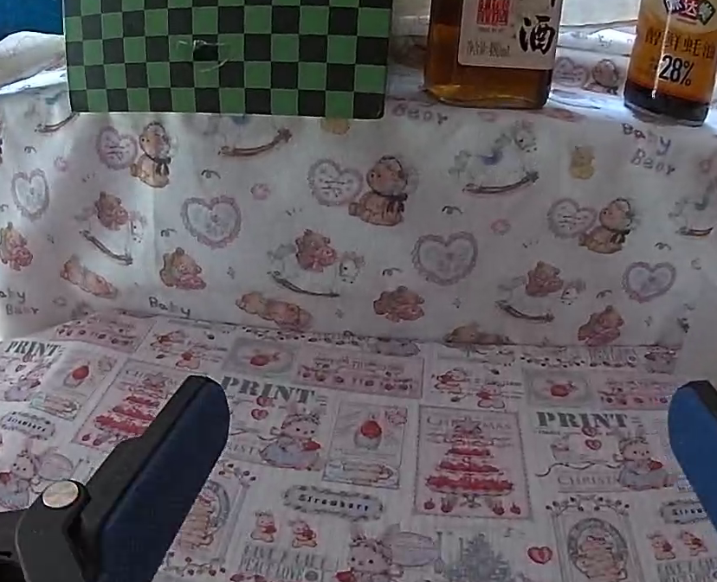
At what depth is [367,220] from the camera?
284mm

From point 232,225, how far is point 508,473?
0.644 ft

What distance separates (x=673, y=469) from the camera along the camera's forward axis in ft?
0.766

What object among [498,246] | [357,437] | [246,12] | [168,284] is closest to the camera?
[246,12]

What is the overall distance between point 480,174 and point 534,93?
0.057 meters

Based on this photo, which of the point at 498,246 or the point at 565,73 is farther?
the point at 565,73

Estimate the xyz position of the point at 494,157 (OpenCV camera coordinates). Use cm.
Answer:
(7.0, -6.9, 26.4)

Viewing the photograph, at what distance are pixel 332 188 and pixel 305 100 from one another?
5.4 cm

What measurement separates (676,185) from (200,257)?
0.920 feet

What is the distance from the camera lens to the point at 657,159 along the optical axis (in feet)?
0.825

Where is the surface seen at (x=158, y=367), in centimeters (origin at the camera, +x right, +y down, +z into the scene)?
(-12.0, 4.8, 30.1)

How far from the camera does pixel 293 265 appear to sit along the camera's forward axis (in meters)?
0.303

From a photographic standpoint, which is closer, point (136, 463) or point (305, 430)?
point (136, 463)

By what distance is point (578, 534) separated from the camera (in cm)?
20.7

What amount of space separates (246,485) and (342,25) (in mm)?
213

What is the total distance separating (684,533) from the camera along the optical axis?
198mm

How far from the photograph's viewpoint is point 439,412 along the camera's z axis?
28.0cm

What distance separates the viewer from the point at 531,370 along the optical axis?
0.308 meters

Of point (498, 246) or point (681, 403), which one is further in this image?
point (498, 246)

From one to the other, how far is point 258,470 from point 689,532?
20.7cm

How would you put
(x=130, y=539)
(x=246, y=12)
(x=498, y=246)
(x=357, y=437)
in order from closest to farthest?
(x=130, y=539) → (x=246, y=12) → (x=357, y=437) → (x=498, y=246)

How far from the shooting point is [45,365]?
0.984ft

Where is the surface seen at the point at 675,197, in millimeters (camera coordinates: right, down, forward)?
(180, -51, 261)
